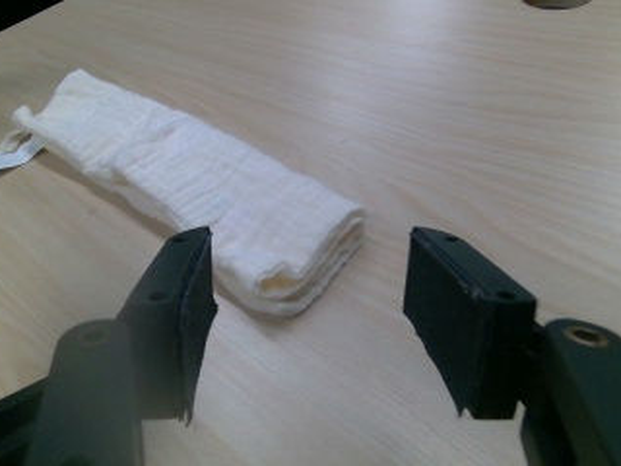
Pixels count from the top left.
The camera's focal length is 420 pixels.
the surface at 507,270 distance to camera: 0.192 m
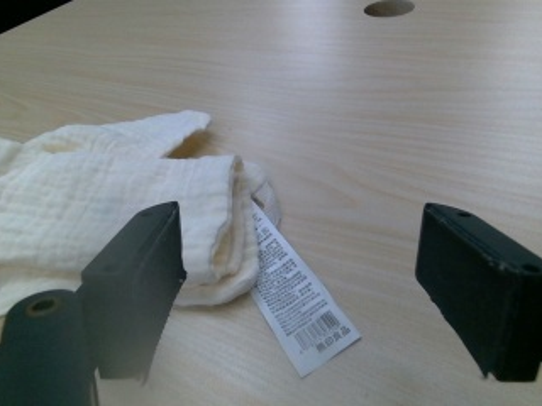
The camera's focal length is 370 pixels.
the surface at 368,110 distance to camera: 0.251 m
